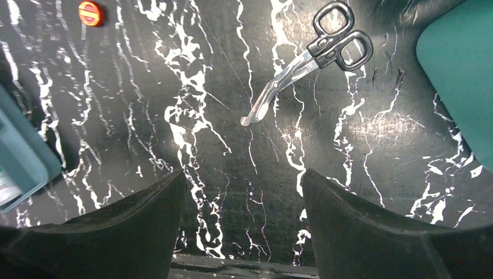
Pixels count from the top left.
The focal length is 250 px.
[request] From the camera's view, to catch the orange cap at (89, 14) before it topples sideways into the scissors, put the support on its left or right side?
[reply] right
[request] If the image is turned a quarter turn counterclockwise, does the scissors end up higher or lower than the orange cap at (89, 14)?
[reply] higher
